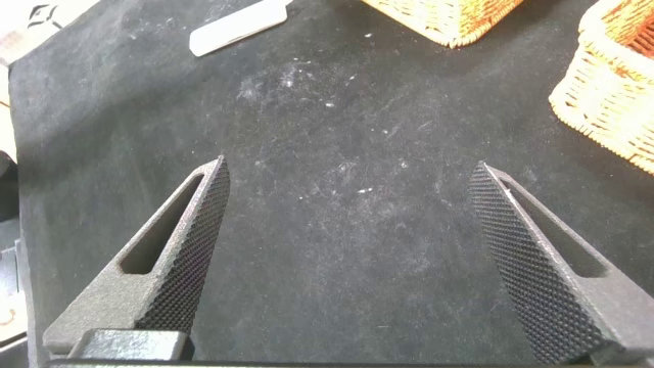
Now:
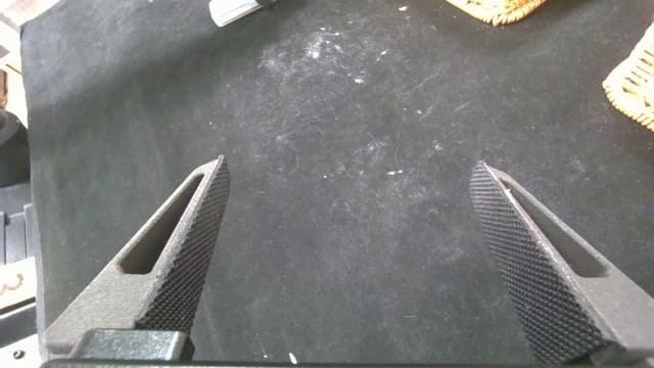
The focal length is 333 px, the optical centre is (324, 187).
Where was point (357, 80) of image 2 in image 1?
[328, 104]
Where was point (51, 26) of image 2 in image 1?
[38, 64]
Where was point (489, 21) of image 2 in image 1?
[447, 45]
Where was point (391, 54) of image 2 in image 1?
[359, 79]
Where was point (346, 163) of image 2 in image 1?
[320, 183]
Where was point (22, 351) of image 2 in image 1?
out of view
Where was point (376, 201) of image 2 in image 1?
[348, 219]
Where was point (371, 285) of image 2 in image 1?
[346, 299]
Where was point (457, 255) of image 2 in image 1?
[424, 265]
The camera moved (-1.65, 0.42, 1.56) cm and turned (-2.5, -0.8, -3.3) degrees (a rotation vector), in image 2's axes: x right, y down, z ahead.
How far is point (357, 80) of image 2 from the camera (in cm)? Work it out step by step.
In image 1: (328, 104)
Lens distortion: small
Without the rotation = (328, 104) rotated by (2.5, 0.8, 3.3) degrees = (338, 89)
Disparity in x = 338 - 357 = -19 px
Pixels from centre = 338 - 324 = 14 px
Depth = (focal length * move right - pixels from centre * move ahead) / disparity = (333 * (-1.65) - 14 * 1.56) / (-19) = (-549.45 - 21.84) / (-19) = -571.29 / (-19) = 30.1 cm
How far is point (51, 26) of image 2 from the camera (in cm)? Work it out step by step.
In image 1: (38, 64)
Lens distortion: small
Without the rotation = (38, 64) rotated by (2.5, 0.8, 3.3) degrees = (49, 32)
Disparity in y = 32 - 26 = 6 px, too small to triangulate
Depth by eye ~ 51.9 cm
